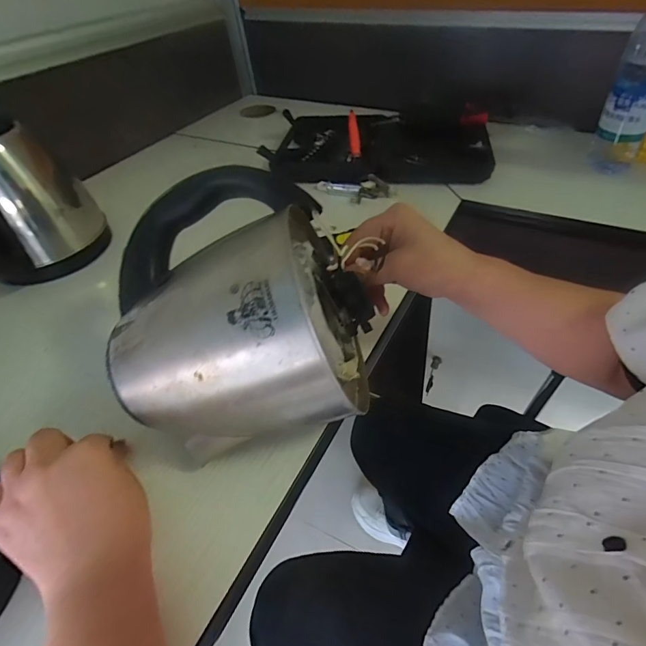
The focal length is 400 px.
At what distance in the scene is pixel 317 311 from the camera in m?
0.247

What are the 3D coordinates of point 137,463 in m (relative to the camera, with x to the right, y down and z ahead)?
(-0.142, 0.109, 0.328)

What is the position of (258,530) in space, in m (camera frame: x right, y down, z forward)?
(-0.043, 0.146, 0.288)

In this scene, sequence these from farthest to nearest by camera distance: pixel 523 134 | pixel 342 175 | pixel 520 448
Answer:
pixel 523 134, pixel 342 175, pixel 520 448

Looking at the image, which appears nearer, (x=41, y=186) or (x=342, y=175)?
(x=41, y=186)

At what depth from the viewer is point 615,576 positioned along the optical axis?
0.612 feet

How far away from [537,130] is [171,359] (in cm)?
72.6

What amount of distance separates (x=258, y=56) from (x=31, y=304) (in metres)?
0.729

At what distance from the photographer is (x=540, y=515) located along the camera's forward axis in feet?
0.805

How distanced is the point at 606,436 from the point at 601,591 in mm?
93

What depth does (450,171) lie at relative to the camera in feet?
1.967

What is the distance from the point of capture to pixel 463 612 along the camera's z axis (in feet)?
1.336

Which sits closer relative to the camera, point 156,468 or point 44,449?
point 44,449

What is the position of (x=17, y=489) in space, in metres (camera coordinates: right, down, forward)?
(-0.178, 0.098, 0.255)

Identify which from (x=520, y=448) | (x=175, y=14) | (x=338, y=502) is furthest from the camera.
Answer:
(x=338, y=502)

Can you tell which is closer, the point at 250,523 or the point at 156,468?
the point at 250,523

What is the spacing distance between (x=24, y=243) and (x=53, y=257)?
3.1cm

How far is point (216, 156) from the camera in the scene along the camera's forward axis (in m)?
0.756

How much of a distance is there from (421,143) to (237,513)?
60.7 centimetres

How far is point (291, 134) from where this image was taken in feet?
2.409

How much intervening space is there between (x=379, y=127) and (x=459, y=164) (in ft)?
0.537

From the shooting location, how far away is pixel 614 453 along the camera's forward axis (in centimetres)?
22.7

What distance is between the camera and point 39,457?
0.265 meters
